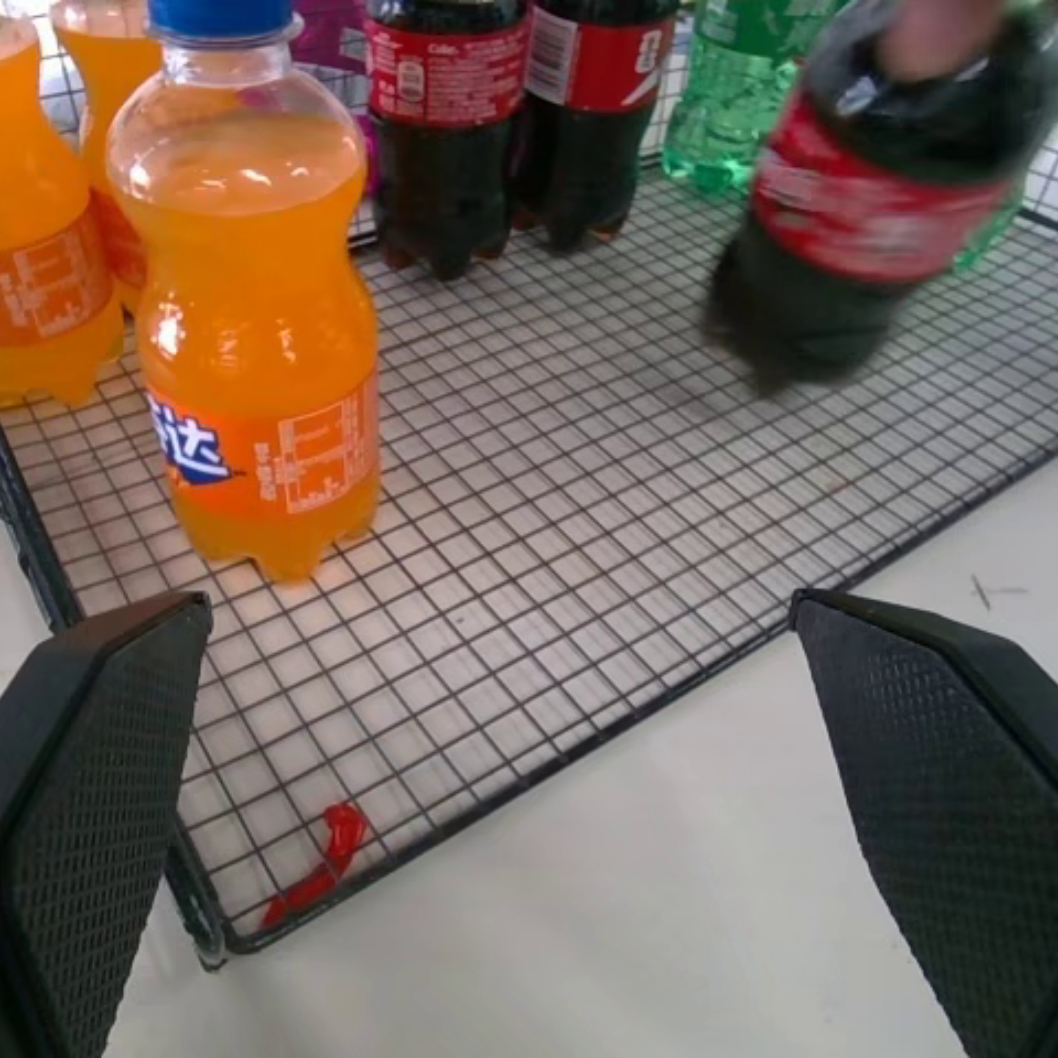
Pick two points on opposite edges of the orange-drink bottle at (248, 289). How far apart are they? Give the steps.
Physical size: about 5.3 cm
Opposite edges: (143, 295), (365, 283)
Size in pixels = sqrt((365 - 143)^2 + (295 - 283)^2) = 222 px
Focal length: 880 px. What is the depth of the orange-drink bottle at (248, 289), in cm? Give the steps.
Depth = focal length * physical size / size in pixels = 880 * 5.3 / 222 = 21.0 cm
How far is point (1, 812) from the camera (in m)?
0.060
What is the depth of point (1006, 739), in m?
0.067
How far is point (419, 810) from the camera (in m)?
0.213
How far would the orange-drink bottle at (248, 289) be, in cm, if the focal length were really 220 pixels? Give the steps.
Depth = focal length * physical size / size in pixels = 220 * 5.3 / 222 = 5.3 cm
